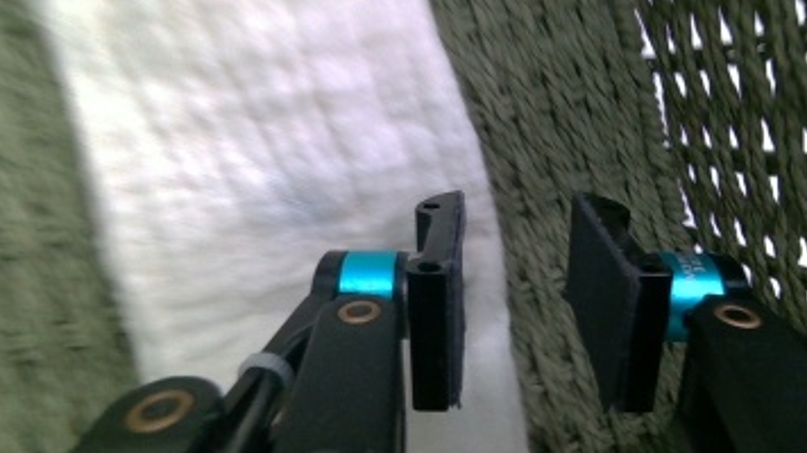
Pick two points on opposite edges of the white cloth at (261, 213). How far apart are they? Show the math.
Physical span ≈ 9.4 cm
Opposite edges: (103, 257), (479, 154)
Span in pixels = √((479 − 103)² + (257 − 154)²) = 390 px
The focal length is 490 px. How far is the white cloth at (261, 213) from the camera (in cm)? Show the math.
Depth = focal length × physical span ÷ span in pixels = 490 × 9.4 ÷ 390 = 11.8 cm
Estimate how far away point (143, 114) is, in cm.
11.3
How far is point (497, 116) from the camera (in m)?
0.133
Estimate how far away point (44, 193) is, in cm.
11.0
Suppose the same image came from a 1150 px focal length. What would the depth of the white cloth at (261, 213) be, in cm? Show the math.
Depth = focal length × physical span ÷ span in pixels = 1150 × 9.4 ÷ 390 = 27.7 cm
